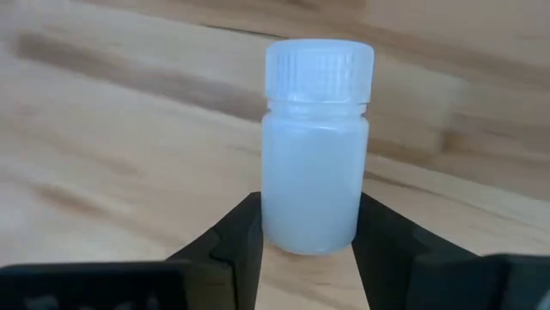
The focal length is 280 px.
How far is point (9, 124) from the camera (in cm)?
20.3
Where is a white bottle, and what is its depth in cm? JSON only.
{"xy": [318, 69], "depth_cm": 7.6}
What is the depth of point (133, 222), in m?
0.190
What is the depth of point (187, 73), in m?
0.155
